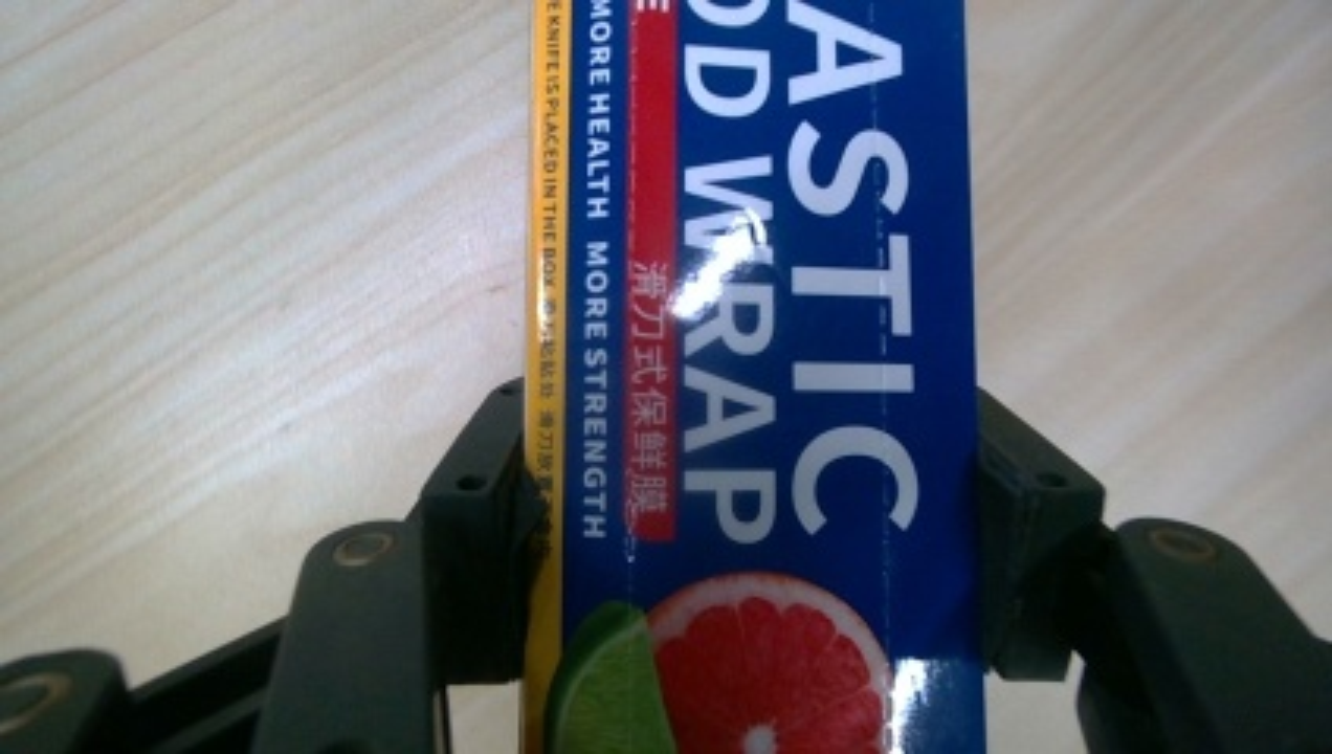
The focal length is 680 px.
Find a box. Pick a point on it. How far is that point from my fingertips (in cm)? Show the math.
Where the fingertips would meet: pixel (724, 422), depth ≈ 11.4 cm
Box: pixel (752, 441), depth ≈ 8.0 cm
Ahead = object depth − fingertip depth = 8.0 − 11.4 = -3.4 cm
Right of the fingertips ≈ 0.0 cm
Down from the fingertips ≈ 0.0 cm
Straight-line distance = √(ahead² + right² + down²) = √((-3.4)² + 0.0² + 0.0²) = 3.4 cm
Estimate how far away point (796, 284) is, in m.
0.083
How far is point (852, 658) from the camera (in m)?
0.077
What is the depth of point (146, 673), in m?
0.151
